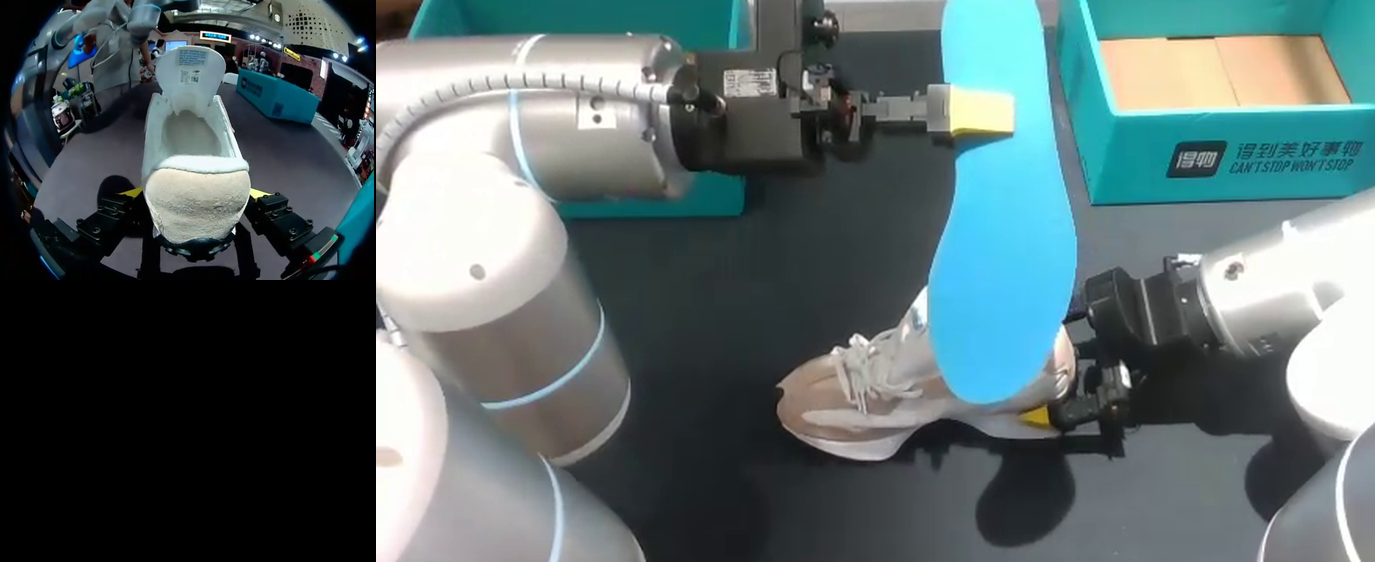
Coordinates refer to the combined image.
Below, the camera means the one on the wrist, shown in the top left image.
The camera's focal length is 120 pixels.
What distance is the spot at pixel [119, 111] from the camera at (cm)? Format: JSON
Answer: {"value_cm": 37}
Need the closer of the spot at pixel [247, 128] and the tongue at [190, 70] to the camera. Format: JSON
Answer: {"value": "tongue at [190, 70]"}
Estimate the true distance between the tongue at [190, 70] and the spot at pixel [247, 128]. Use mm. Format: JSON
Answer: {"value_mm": 238}
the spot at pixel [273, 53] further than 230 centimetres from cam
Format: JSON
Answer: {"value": true}
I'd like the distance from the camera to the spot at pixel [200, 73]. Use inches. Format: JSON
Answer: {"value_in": 5}
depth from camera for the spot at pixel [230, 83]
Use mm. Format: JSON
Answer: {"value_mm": 1438}
